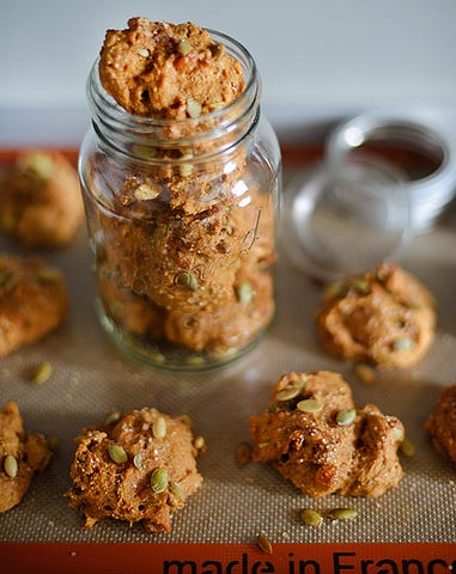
Determine whether the metal jar lid near (345, 217) or the glass jar neck is closer to the camera.
the glass jar neck
Given the jar filled with cookies and the spot at (443, 230), return the one farther from the camera.
the spot at (443, 230)
Please tell me the depth of the golden brown cookie near (327, 438) as seen from the camera. In m, please.
0.436 m
What depth would a depth sensor at the camera report for the spot at (206, 47) in m?
0.413 m
Let me check the distance from the glass jar neck near (177, 130) to the jar filled with cookies near (180, 195). In m, please.
0.026 m
Work out which of the spot at (133, 60) and the spot at (442, 199) is closer to the camera.
the spot at (133, 60)
